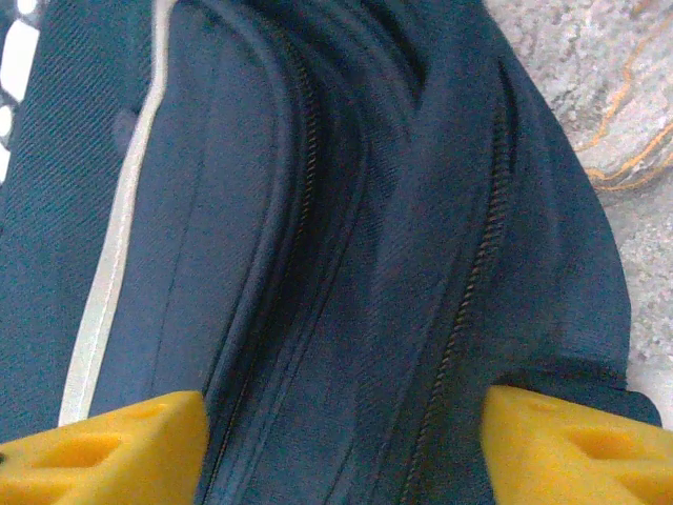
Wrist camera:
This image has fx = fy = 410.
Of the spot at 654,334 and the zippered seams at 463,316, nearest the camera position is the zippered seams at 463,316.
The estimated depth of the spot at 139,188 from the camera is 0.12 m.
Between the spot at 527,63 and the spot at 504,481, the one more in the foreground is the spot at 504,481.
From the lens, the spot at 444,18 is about 0.08 m away.
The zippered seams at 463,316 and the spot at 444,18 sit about 0.06 m from each other.
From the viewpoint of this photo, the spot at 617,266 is 0.09 m away.
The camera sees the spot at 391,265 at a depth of 0.08 m.
